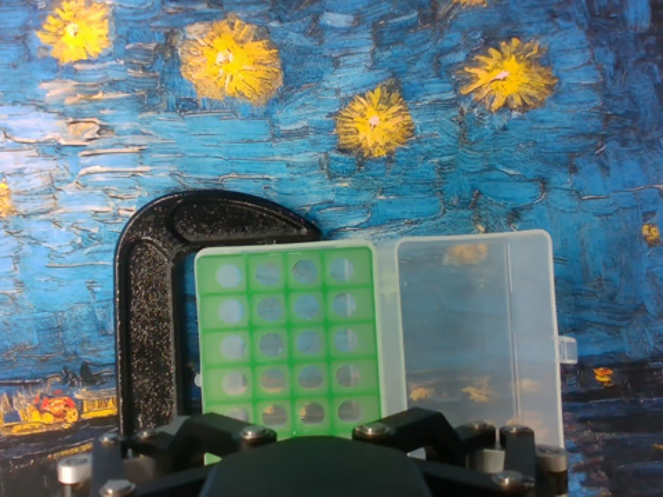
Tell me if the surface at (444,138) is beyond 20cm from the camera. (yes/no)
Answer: Yes
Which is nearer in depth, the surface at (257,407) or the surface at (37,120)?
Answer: The surface at (257,407), by the look of it.
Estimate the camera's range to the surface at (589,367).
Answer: The camera is 43.2cm from the surface at (589,367).
